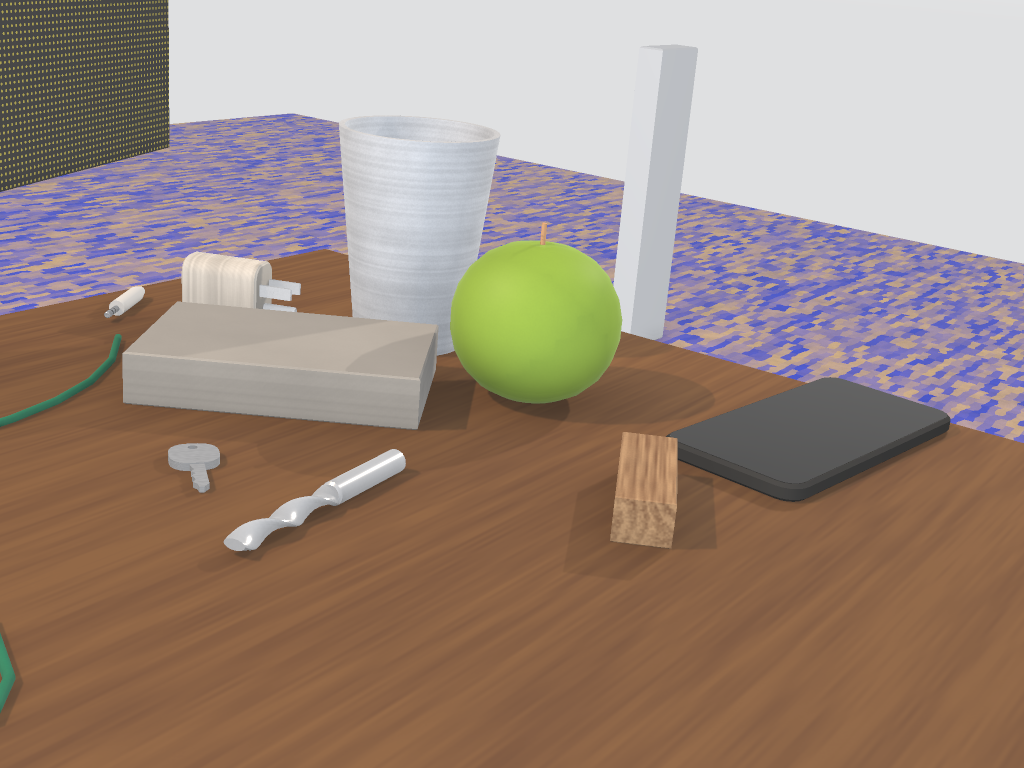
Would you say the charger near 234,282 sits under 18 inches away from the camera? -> No
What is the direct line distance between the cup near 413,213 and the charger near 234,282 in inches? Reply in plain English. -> Best guess: 4.3 inches.
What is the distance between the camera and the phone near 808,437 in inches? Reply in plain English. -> It's 23.7 inches away.
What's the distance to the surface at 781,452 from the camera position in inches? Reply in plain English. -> It's 22.9 inches away.
